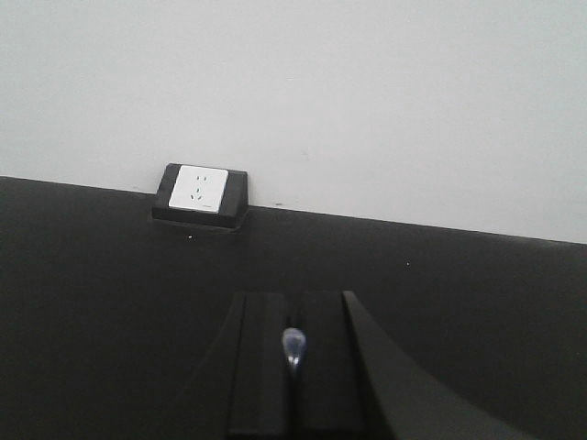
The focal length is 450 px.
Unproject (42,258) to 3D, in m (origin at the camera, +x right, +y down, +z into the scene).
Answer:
(-0.354, 0.075, 0.644)

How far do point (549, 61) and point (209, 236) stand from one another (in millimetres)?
564

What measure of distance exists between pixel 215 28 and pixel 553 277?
630mm

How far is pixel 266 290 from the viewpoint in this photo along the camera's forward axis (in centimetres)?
61.1

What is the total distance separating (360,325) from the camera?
0.101 m

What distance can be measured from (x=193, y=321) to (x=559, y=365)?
429mm

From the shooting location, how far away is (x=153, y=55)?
2.369 ft

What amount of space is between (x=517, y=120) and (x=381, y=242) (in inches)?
10.93

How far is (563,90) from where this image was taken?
66.0 centimetres

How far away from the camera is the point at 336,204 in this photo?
0.805 metres

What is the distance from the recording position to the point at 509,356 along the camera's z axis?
0.528 metres

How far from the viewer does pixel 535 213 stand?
0.756m

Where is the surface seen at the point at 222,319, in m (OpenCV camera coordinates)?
(-0.087, 0.140, 0.556)

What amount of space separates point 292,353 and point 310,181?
2.297 feet

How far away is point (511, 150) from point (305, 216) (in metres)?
0.348

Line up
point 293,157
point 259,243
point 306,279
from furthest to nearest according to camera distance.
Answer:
1. point 293,157
2. point 259,243
3. point 306,279

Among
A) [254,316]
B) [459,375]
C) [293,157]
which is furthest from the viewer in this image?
[293,157]

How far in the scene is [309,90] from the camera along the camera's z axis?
0.714 meters

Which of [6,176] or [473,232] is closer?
[473,232]

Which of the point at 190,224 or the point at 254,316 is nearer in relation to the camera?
the point at 254,316

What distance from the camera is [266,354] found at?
0.303 feet

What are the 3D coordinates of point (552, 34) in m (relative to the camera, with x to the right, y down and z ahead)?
(0.358, -0.237, 0.627)

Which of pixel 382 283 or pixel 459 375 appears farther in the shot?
pixel 382 283
